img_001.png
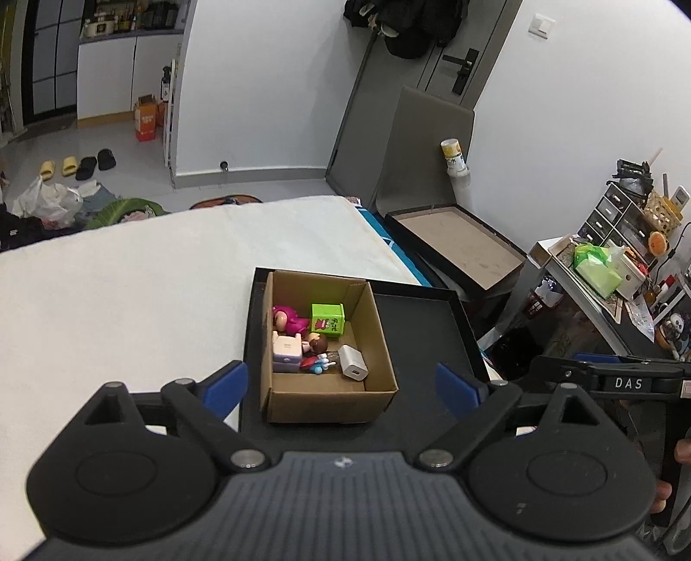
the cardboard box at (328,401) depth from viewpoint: 37 cm.
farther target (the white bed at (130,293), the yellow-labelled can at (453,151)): The yellow-labelled can.
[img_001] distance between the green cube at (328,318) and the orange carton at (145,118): 211 cm.
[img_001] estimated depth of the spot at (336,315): 50 cm.
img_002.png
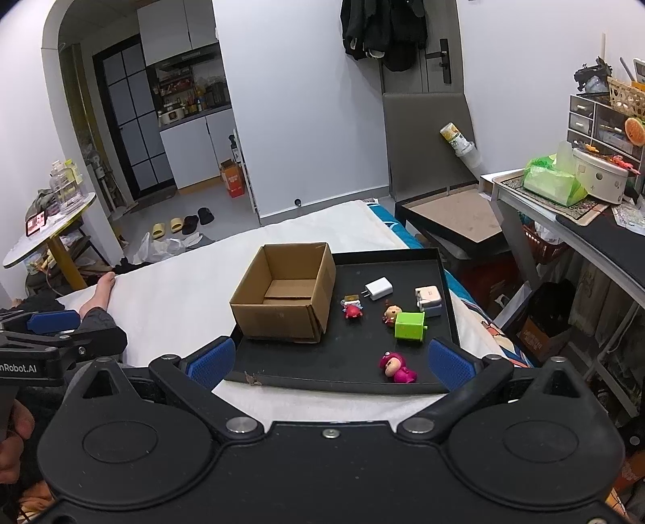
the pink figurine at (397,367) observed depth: 45 cm.
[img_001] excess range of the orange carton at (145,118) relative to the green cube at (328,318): 115 cm.
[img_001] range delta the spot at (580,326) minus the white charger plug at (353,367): 26 cm.
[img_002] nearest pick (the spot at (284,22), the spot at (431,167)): The spot at (431,167).
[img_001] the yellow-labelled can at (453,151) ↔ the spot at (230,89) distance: 108 cm.
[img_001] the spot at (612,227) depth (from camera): 60 cm.
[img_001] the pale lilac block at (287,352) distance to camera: 44 cm.
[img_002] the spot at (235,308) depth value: 52 cm.
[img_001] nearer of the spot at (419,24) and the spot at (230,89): The spot at (419,24).
